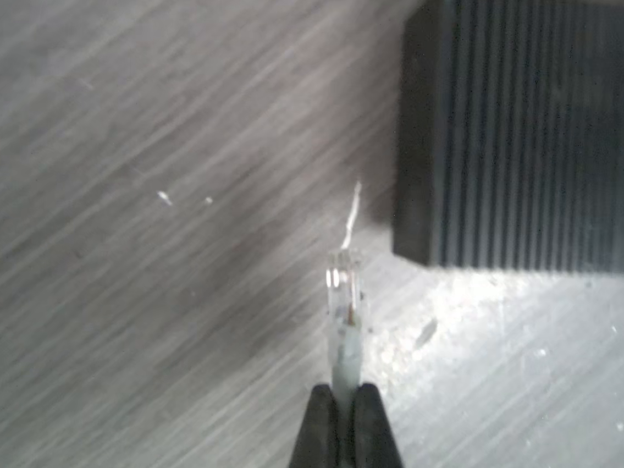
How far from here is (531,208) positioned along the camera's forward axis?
8.5cm

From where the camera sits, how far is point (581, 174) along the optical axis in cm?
8.6

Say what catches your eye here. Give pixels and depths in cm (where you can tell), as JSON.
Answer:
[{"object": "grey cable", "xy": [344, 362]}, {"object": "black ribbed switch", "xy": [514, 122], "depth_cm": 8.3}, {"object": "clear plug", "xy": [344, 299]}]

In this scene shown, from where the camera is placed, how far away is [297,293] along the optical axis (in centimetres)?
12.2

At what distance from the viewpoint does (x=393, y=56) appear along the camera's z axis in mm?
107

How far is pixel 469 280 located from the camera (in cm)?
12.6

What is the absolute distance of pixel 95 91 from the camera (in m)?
0.105

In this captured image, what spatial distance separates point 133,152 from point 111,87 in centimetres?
1.7

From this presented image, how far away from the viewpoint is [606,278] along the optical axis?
5.07 inches

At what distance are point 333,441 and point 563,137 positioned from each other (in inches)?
3.35

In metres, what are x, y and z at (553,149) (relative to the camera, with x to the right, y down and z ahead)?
(0.060, -0.019, 0.085)

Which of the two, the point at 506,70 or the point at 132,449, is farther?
the point at 132,449

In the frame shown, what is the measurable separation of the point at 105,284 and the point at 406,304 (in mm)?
94

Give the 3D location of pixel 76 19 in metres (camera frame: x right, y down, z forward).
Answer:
(-0.063, -0.055, 0.101)

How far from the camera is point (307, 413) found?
0.296ft

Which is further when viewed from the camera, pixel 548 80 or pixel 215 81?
pixel 215 81

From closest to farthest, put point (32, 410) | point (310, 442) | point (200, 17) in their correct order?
point (310, 442)
point (200, 17)
point (32, 410)

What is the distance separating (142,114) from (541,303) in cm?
14.4
